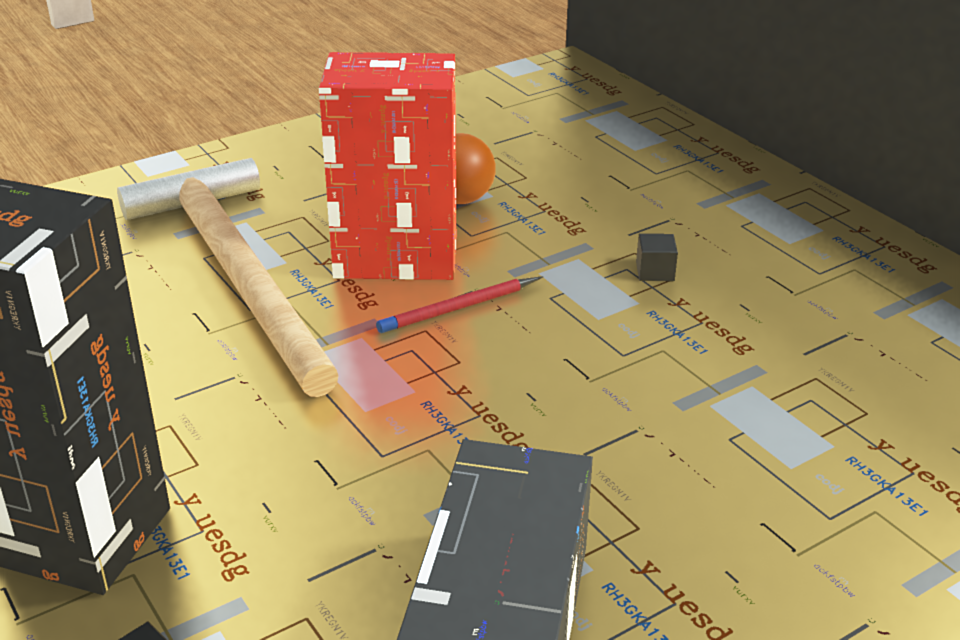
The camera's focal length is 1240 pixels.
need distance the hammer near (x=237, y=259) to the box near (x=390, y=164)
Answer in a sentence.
It comes to 13.3 cm.
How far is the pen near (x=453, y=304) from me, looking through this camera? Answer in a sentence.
The depth is 87.5 cm.
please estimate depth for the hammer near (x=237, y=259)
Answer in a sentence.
I'd estimate 89.0 cm.
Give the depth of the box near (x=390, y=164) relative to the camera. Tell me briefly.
Approximately 86.0 cm.
